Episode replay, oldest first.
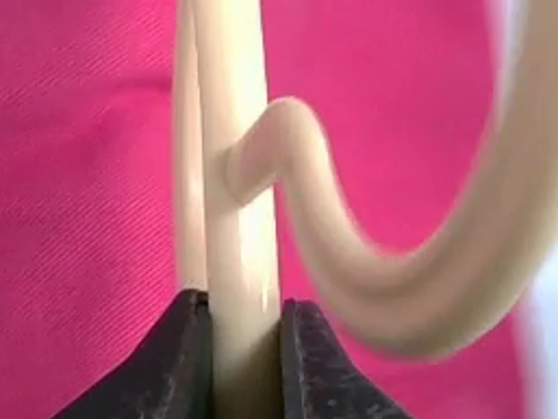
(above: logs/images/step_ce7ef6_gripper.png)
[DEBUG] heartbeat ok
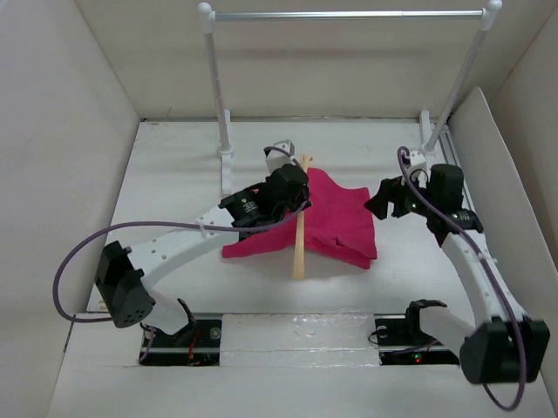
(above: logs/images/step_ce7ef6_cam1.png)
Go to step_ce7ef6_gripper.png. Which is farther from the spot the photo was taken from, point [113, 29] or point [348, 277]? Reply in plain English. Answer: It's point [113, 29].
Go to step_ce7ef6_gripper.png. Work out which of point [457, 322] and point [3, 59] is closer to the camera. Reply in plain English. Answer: Should be point [457, 322].
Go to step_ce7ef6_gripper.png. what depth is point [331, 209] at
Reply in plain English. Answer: About 4.7 in.
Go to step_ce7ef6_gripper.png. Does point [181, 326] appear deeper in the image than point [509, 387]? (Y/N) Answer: N
